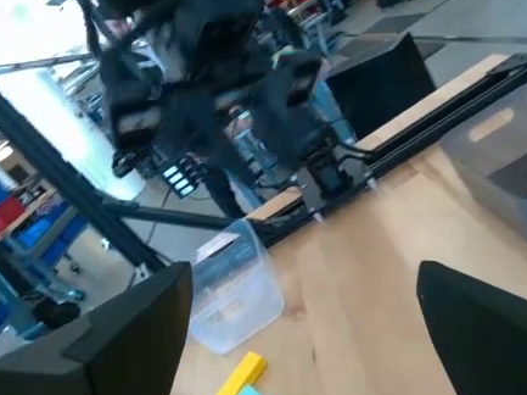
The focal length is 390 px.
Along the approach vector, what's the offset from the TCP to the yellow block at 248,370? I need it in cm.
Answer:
~27.2 cm.
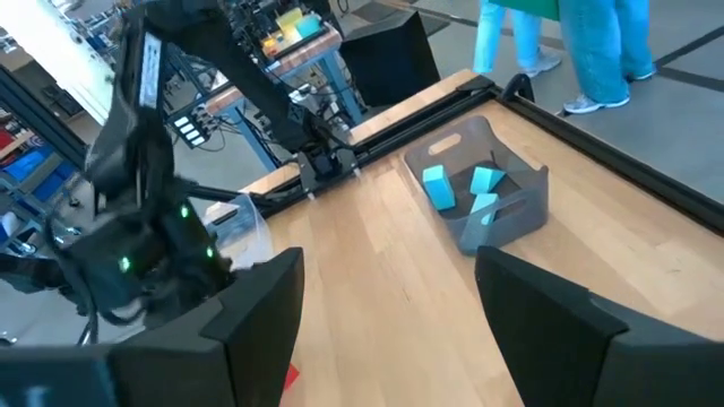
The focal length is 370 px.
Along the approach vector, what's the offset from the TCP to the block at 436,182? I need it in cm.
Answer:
~40.1 cm.
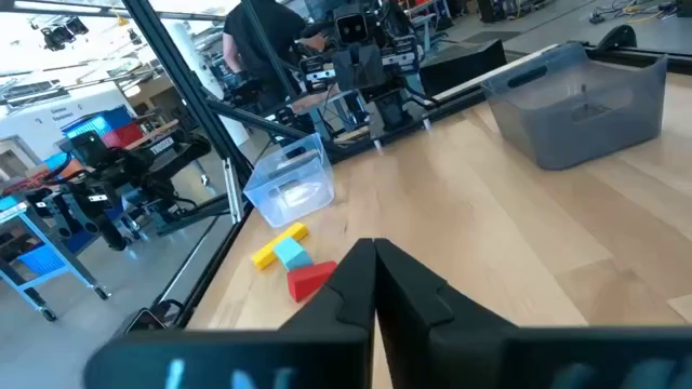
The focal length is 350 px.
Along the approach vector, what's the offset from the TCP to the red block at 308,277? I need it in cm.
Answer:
~24.2 cm.
